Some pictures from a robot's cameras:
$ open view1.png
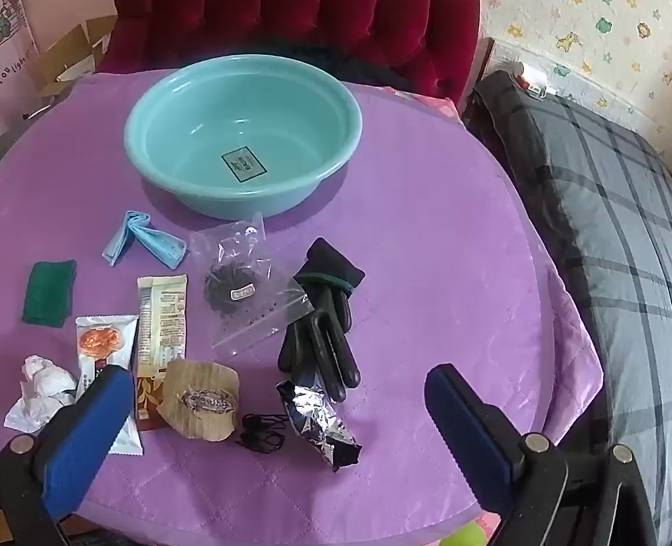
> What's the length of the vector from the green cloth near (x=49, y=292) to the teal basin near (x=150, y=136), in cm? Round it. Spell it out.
Twenty-two centimetres
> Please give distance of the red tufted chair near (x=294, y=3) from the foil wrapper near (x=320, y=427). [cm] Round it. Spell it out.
One hundred twelve centimetres
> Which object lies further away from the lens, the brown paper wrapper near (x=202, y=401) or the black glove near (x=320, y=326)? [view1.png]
The black glove
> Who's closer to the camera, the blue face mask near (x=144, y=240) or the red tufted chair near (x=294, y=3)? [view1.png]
The blue face mask
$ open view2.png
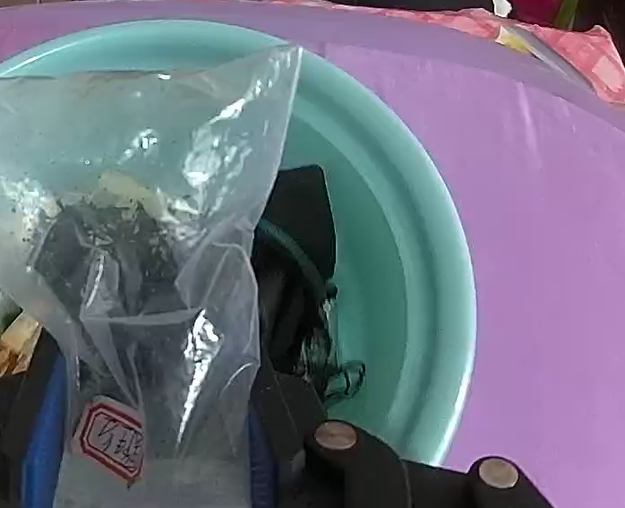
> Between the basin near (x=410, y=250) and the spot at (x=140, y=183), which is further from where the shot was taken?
The basin near (x=410, y=250)
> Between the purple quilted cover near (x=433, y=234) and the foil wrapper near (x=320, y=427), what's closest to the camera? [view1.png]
The foil wrapper
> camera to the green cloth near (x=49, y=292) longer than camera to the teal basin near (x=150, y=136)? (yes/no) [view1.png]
No
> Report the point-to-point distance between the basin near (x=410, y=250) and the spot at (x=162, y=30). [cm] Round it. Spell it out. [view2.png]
Fifteen centimetres
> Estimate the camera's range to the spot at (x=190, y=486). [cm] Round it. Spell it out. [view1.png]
Twenty-six centimetres
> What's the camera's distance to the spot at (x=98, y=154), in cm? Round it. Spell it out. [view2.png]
Ten centimetres
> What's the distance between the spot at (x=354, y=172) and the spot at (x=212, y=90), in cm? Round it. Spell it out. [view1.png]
Twenty-three centimetres
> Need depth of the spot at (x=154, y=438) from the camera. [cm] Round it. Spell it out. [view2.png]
Ten centimetres
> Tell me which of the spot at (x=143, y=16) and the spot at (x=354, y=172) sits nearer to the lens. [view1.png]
The spot at (x=354, y=172)
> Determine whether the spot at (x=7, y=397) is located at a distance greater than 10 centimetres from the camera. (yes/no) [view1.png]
Yes
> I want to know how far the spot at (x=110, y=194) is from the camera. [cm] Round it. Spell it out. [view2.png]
Ten centimetres
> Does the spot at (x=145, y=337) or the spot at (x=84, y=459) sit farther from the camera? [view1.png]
The spot at (x=145, y=337)
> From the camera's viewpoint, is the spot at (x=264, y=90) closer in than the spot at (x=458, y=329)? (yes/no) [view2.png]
Yes
